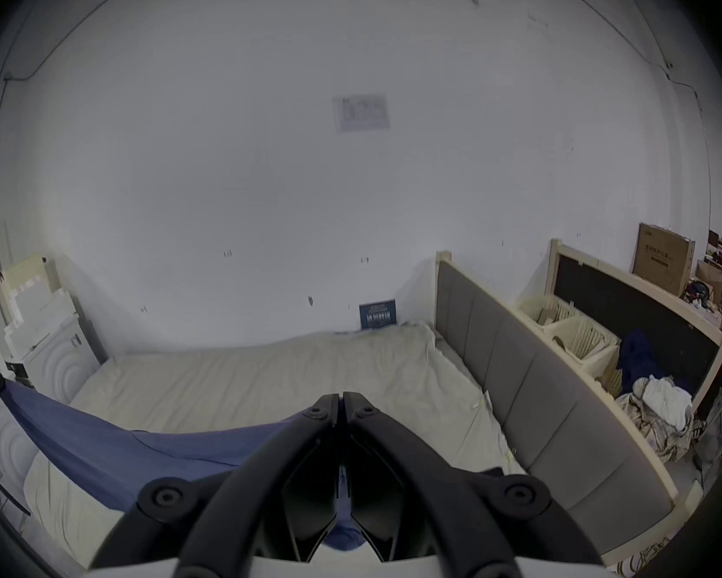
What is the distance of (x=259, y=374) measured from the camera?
91.4 cm

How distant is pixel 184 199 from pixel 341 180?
71.2cm

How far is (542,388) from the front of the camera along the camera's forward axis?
0.418m

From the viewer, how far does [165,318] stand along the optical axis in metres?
1.051

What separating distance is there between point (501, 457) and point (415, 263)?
33.77 inches

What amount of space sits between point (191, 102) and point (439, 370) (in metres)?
1.501

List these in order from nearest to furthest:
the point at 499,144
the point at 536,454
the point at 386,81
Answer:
the point at 536,454
the point at 386,81
the point at 499,144

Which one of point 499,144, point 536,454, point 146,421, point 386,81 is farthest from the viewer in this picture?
point 499,144

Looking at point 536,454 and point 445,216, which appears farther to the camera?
point 445,216

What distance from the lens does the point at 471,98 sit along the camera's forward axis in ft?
2.789

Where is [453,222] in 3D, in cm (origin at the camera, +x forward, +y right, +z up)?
(107.3, 42.9, 30.7)

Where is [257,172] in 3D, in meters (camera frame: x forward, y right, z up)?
(0.884, -0.420, 0.480)

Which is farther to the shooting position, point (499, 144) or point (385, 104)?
point (499, 144)

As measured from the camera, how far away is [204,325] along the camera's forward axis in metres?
1.097

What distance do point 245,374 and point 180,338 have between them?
0.555 m

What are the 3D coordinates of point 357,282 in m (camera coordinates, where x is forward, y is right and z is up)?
(1.124, -0.014, 0.032)

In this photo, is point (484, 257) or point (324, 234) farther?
point (484, 257)

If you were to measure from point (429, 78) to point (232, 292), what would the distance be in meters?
1.339

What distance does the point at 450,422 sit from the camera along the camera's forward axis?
24.35 inches

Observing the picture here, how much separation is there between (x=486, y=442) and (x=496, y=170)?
1.133 meters

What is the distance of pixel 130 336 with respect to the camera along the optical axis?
41.58 inches

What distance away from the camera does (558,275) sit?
1218mm

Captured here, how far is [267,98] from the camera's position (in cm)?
76.4
